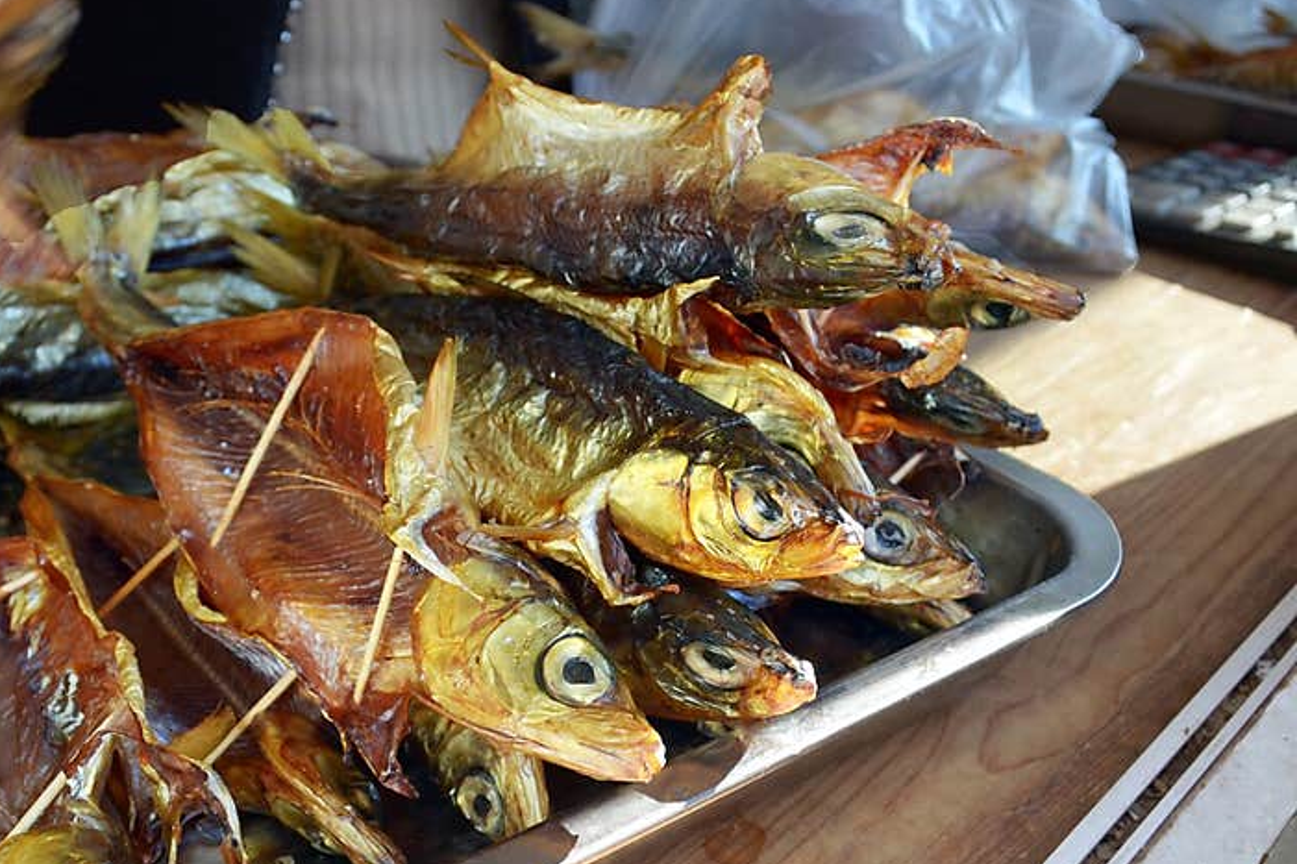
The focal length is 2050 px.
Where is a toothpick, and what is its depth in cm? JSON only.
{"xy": [267, 437], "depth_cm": 56.6}
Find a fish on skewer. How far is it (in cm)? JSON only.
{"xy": [624, 198], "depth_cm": 56.9}
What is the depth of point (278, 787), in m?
0.545
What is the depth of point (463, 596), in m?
0.517
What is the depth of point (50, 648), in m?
0.550
